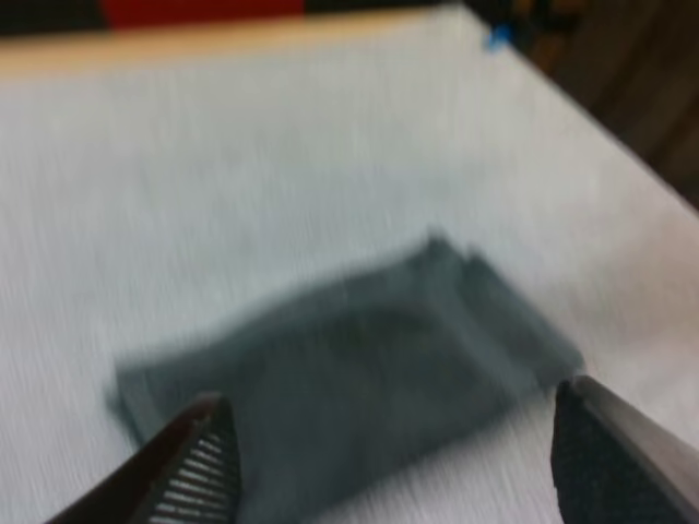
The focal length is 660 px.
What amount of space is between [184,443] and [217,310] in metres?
0.32

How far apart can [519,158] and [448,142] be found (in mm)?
72

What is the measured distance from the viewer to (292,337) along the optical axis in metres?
0.41

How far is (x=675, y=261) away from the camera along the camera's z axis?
59.1 cm

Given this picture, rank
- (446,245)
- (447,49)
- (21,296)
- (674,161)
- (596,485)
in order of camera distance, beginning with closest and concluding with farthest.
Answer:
(596,485), (21,296), (446,245), (447,49), (674,161)

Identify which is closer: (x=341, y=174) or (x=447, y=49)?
(x=341, y=174)

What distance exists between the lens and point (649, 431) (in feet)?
0.28

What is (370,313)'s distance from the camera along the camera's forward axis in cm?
43.8

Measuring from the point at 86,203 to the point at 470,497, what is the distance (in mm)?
296

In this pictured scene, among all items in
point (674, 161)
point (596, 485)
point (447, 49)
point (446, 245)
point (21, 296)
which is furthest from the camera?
point (674, 161)

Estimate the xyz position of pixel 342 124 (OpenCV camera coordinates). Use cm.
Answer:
(-1.7, -12.8, 57.2)

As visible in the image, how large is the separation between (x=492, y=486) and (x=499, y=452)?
0.078ft

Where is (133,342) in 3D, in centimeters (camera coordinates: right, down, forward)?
(-12.7, 3.8, 37.3)

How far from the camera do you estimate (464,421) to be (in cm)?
40.6

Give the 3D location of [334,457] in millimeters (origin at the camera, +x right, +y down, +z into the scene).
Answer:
(-15, 100, 364)

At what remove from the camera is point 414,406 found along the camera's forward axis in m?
0.40

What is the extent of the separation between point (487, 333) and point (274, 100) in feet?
0.88

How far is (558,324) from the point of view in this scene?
49.1 cm

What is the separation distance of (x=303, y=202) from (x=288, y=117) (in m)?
0.10

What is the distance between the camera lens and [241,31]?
62.7cm

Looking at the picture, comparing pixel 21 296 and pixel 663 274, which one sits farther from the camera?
pixel 663 274

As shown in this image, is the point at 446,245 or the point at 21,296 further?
the point at 446,245

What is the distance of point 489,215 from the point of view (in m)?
0.55
